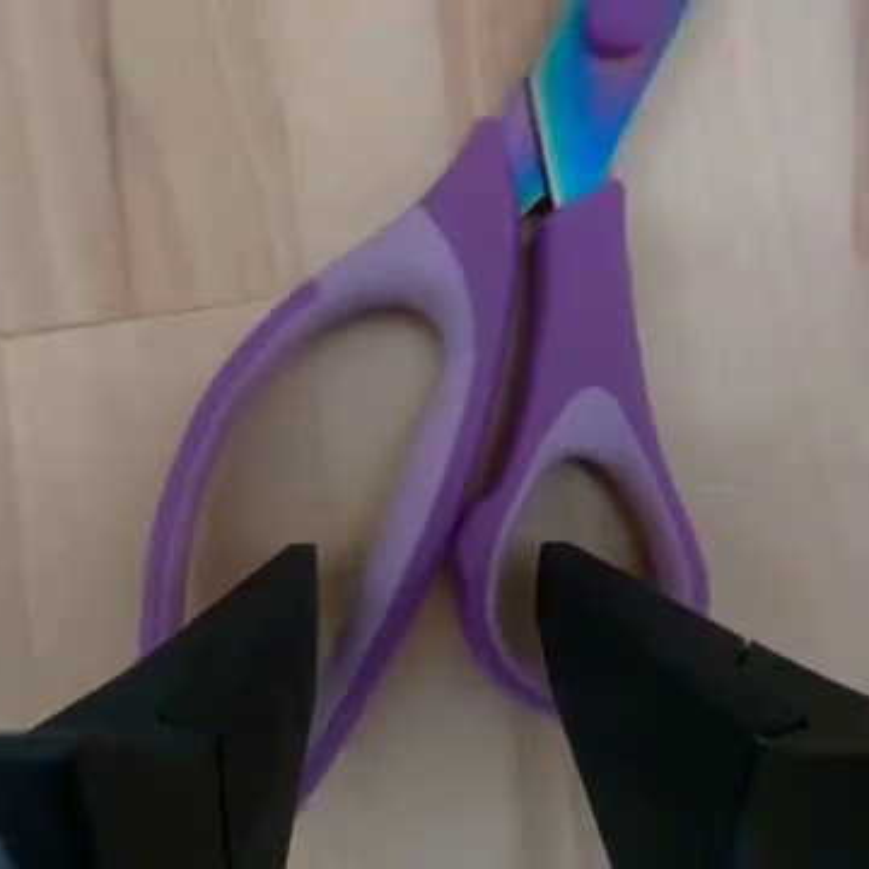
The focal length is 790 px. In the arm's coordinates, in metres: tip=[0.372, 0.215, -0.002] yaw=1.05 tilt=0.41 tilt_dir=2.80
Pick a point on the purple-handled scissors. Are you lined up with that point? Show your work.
Purple-handled scissors: at (418, 505)
Where the gripper would land: (428, 573)
Gap right in the image ≈ -0.002 m
Gap up in the image ≈ 0.009 m
Image right, in the arm's axes = (cos(yaw), sin(yaw)) = (cos(1.05), sin(1.05)) = (0.498, 0.867)
Image up, in the arm's axes = (-sin(yaw), cos(yaw)) = (-0.867, 0.498)
Move = gap right * image right + gap up * image up = -0.002 * (0.498, 0.867) + 0.009 * (-0.867, 0.498) = (-0.009, 0.003) m
Goal = tip + move = (0.372, 0.215) + (-0.009, 0.003) = (0.363, 0.218) m
Distance to move = sqrt((-0.009)^2 + 0.003^2) = 0.009 m
Lined up (within 0.02 m)? 0.009 < 0.02, so yes
